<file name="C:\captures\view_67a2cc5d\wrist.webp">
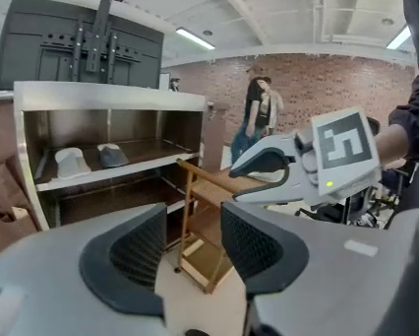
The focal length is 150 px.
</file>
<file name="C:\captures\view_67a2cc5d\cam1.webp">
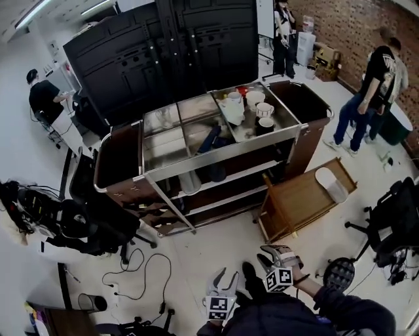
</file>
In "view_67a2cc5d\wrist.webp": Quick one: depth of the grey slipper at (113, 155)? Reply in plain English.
Looks like 0.51 meters.
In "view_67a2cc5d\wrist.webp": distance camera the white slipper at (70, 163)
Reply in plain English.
Looks like 0.40 meters.
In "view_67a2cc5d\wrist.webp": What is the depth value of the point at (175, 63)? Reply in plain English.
Around 4.41 meters.
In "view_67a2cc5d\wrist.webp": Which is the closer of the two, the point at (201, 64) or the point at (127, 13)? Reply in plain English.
Closer: the point at (127, 13)
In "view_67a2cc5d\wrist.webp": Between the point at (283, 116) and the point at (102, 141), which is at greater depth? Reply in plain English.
The point at (283, 116) is the more distant one.
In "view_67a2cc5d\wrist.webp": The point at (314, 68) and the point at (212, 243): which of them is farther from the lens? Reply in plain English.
The point at (314, 68) is further.
